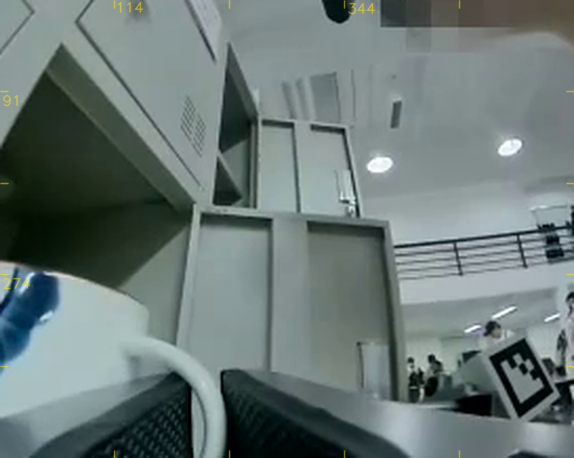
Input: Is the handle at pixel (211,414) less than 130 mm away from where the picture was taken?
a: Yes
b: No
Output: a
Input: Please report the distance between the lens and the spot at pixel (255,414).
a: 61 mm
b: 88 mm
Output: b
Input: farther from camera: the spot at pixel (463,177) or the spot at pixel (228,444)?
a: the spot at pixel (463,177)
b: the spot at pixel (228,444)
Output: a
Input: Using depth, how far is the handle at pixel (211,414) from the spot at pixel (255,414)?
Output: 17 mm
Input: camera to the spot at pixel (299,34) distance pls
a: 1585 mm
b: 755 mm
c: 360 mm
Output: a
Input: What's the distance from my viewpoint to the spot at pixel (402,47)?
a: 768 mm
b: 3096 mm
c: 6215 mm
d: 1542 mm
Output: d
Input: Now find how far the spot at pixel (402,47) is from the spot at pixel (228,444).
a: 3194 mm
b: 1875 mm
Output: b
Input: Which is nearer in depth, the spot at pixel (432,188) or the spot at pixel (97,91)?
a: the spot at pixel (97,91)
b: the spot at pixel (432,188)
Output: a
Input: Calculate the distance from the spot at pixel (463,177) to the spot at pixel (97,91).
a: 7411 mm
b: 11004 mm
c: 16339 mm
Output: a
